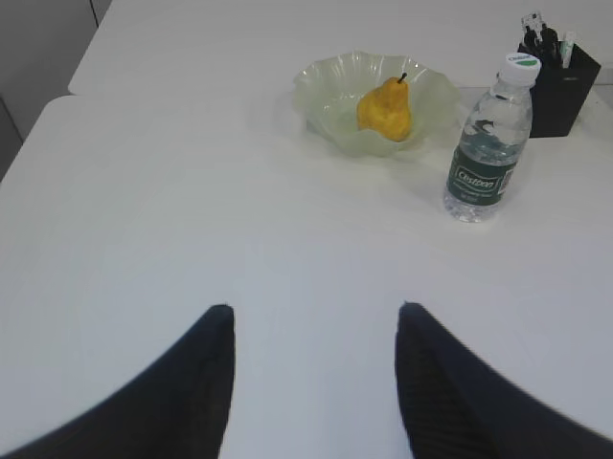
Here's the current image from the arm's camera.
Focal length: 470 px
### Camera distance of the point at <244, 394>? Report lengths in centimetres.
37.1 centimetres

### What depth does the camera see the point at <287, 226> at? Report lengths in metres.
0.504 metres

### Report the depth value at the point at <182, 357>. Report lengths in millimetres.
90 millimetres

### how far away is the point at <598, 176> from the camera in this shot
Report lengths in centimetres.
58.1 centimetres

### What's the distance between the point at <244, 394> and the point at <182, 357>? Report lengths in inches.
12.0 inches

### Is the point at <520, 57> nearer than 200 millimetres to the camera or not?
No

